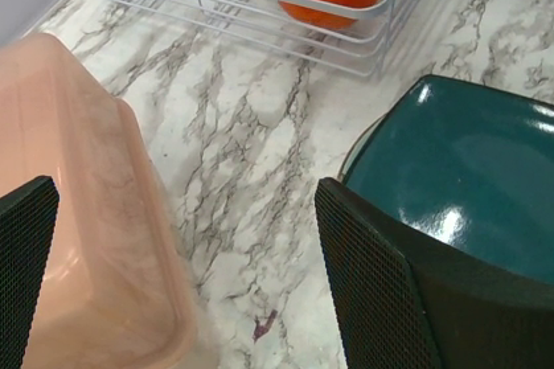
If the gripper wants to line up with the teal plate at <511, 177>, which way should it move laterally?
right

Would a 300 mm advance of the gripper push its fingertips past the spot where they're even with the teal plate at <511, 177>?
yes

